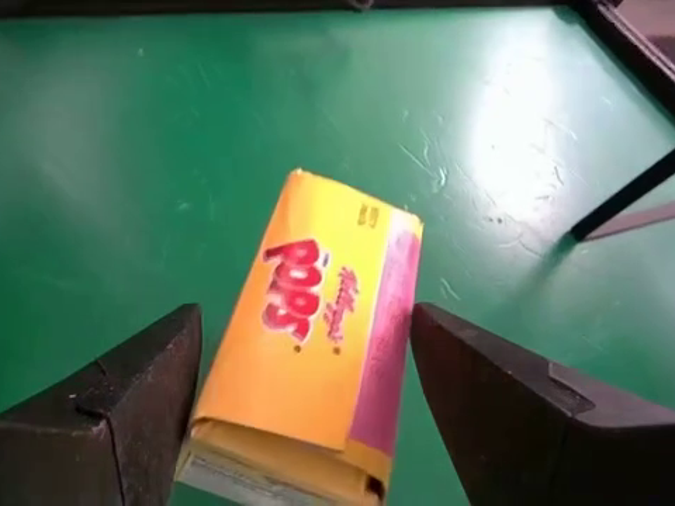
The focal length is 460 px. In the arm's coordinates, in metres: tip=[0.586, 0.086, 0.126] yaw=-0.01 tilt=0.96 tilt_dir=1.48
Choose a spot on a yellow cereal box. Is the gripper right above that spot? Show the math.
Yellow cereal box: pixel (319, 316)
Spot straight below the gripper: (318, 327)
Gap right in the image: about -0.003 m
Gap up in the image: about -0.003 m
Image right, in the arm's axes = (cos(yaw), sin(yaw)) = (cos(-0.01), sin(-0.01)) = (1.000, -0.010)
Image up, in the arm's axes = (-sin(yaw), cos(yaw)) = (0.010, 1.000)
Move = gap right * image right + gap up * image up = -0.003 * (1.000, -0.010) + (-0.003) * (0.010, 1.000) = (-0.003, -0.003) m
New position = tip + move = (0.586, 0.086) + (-0.003, -0.003) = (0.583, 0.083) m
Length of the move = sqrt((-0.003)^2 + (-0.003)^2) = 0.004 m
Lined up (within 0.02 m)? 0.004 < 0.02, so yes
